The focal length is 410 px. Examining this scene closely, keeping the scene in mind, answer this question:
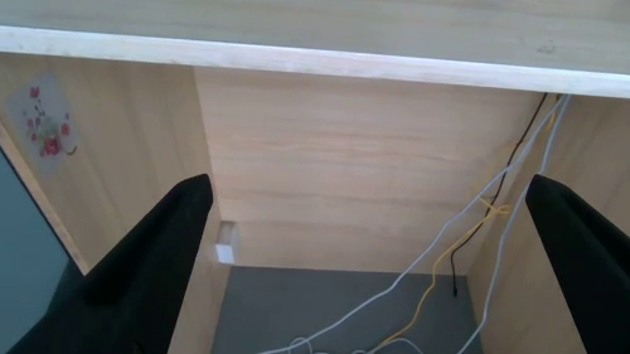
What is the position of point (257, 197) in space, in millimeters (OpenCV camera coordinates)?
(-136, 52, 1040)

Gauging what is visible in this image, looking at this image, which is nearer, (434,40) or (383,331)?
(434,40)

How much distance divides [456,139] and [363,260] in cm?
47.7

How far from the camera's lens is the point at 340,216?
3.552ft

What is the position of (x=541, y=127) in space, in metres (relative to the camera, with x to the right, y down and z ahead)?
(0.468, -0.101, 0.843)

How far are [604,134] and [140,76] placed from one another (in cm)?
73.4

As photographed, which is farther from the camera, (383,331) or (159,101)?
(383,331)

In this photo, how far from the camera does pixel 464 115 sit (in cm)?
86.9

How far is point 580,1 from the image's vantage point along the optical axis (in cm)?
38.8

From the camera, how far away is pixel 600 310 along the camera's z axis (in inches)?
3.64

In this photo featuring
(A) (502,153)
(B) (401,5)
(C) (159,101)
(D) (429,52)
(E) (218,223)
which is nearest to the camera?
(D) (429,52)

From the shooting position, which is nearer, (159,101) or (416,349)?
(159,101)

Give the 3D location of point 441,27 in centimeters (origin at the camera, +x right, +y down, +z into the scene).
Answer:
(9.4, -11.0, 31.1)

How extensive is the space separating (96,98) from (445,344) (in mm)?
1005

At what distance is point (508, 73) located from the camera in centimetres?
26.6

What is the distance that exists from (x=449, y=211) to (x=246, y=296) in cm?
60.6

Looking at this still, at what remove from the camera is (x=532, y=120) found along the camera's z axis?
2.835 ft

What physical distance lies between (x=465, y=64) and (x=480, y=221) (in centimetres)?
88.4

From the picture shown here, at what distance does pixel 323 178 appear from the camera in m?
0.995

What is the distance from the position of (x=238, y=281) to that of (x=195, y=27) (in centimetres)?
102.8

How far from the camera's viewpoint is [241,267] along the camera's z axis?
1.241 metres

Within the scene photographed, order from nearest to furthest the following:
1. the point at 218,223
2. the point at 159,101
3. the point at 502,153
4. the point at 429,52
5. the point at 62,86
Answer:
the point at 429,52 → the point at 62,86 → the point at 159,101 → the point at 502,153 → the point at 218,223

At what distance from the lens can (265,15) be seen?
0.989 feet
